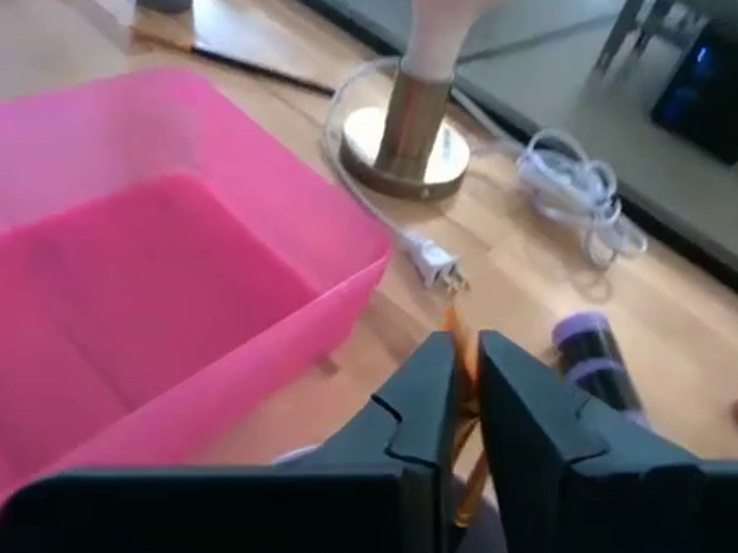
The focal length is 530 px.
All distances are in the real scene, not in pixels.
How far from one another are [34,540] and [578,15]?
3.825 meters

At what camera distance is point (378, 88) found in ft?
1.569

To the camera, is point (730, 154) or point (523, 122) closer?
point (523, 122)

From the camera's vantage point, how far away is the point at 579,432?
0.204 ft

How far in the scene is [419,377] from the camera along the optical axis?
3.20 inches

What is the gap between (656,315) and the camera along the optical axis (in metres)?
0.343

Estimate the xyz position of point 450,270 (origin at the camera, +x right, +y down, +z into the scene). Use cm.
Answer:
(5.1, -0.4, 32.3)

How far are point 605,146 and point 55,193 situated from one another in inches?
90.10

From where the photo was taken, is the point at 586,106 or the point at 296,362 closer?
the point at 296,362

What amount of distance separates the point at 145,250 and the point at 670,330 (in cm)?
33.2

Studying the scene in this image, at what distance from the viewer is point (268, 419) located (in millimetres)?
253

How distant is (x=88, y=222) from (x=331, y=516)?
1.056 ft

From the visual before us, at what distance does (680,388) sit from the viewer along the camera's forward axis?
0.304m

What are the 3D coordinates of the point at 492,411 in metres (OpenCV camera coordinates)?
(0.021, 0.023, 0.090)

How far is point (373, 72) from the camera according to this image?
49.5 centimetres

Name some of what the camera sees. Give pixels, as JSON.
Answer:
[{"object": "brush", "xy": [459, 341]}]

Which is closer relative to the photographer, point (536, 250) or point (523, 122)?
point (536, 250)

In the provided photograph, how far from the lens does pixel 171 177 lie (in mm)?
350
